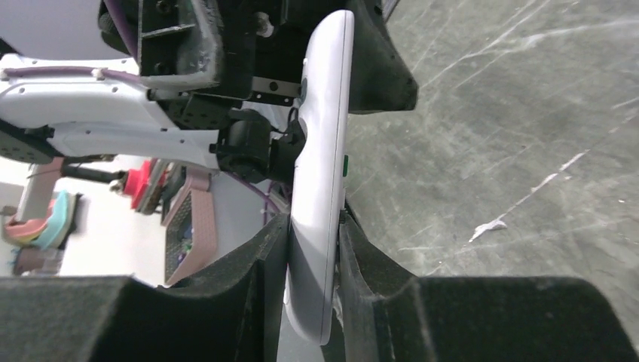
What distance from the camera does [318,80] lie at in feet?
0.437

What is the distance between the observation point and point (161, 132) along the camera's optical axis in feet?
1.323

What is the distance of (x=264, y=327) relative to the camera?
0.286 ft

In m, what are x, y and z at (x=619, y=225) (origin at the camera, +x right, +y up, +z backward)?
(0.204, -0.032, -0.224)

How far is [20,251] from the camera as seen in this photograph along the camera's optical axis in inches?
94.08

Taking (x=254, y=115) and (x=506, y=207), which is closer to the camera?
(x=506, y=207)

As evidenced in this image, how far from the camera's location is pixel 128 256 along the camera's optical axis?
2.601 metres

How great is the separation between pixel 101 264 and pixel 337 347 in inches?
108.95

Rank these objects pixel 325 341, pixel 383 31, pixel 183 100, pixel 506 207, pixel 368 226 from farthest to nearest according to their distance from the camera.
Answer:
pixel 368 226 > pixel 183 100 > pixel 506 207 > pixel 383 31 > pixel 325 341

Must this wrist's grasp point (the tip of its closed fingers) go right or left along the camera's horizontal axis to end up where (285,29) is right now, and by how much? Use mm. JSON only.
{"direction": "left", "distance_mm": 20}

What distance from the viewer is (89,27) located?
54.2 cm

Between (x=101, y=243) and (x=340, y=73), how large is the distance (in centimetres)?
309.5

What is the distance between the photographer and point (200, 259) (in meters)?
0.709

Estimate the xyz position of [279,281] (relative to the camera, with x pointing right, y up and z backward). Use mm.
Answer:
(-16, -35, -111)

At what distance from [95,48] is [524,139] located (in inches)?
26.11

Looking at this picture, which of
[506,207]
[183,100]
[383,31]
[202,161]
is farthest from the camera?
[202,161]

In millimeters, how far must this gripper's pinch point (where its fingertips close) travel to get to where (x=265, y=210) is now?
439

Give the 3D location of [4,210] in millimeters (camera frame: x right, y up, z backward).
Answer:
(-2429, -232, -2454)

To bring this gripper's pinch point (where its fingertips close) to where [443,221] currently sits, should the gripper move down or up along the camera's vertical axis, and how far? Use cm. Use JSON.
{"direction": "down", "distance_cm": 2.3}

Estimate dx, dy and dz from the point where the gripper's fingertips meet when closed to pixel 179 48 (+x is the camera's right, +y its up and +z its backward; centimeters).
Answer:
(-6.3, 8.0, -0.4)

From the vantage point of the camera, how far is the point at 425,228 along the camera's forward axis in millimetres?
338

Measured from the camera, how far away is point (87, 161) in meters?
1.209

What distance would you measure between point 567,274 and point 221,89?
0.894 ft

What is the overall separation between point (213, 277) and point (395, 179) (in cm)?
32.9

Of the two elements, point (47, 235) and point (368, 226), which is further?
point (47, 235)

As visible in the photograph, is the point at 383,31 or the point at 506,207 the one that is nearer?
the point at 383,31

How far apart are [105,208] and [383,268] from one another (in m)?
3.322
